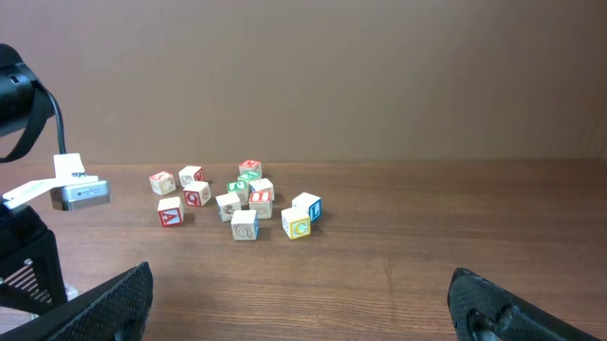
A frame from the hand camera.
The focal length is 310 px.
Could you estimate how far pixel (x=256, y=98) is from the camera (cm)? A rough figure will do. Answer: About 59 cm from the camera.
Could you estimate how far pixel (x=187, y=241) is from the camera (cm)? A rough figure will do. Answer: About 41 cm from the camera.
Could you estimate how far pixel (x=534, y=277) is from the camera (cm)? A rough figure will do. Answer: About 33 cm from the camera.
Could you estimate how far pixel (x=420, y=227) is from the camera (cm)? A rough figure will do. Answer: About 42 cm from the camera.
Could you estimate how far pixel (x=440, y=199) is from the camera (cm)? A rough figure will do. Answer: About 48 cm from the camera.
Could you estimate how far pixel (x=546, y=29) is from the camera (cm)? A rough figure will do. Answer: About 50 cm from the camera.
For this image, determine the depth of pixel (x=296, y=246). I need it in cm. A rough figure will do. Answer: Depth: 39 cm.
How far are pixel (x=546, y=29) and pixel (x=296, y=246) from each other (cm)? A rough figure will do. Answer: It's about 54 cm.
